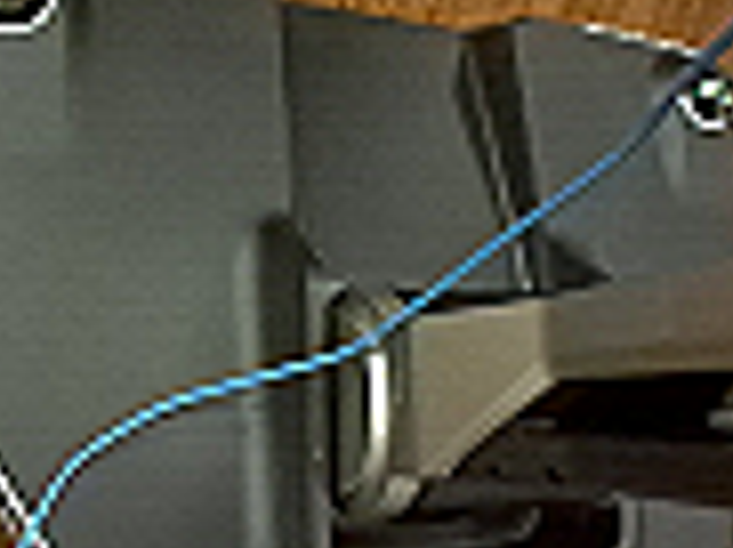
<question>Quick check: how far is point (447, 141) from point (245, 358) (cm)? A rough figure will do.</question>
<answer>~26 cm</answer>
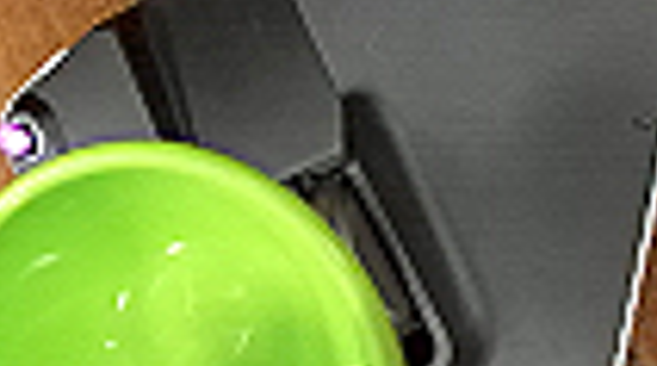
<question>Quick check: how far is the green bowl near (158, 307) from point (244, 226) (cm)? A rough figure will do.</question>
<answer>~4 cm</answer>
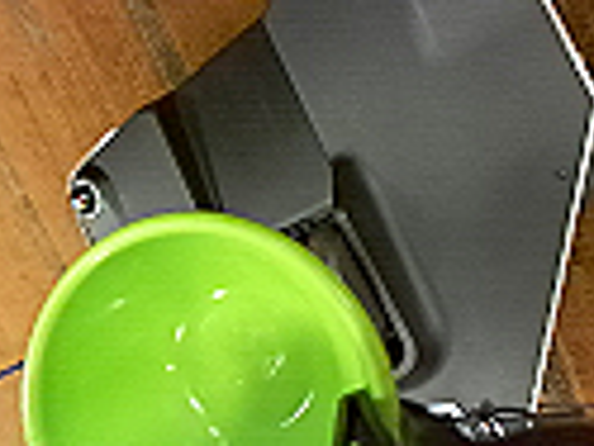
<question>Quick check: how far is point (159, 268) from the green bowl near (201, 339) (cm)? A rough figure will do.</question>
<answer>~3 cm</answer>
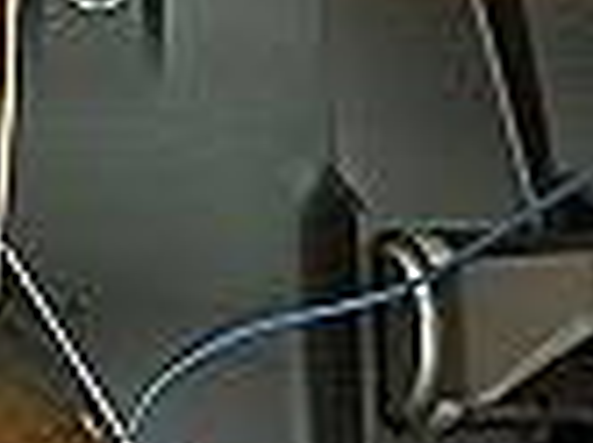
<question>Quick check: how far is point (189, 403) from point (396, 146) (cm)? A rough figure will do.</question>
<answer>~25 cm</answer>
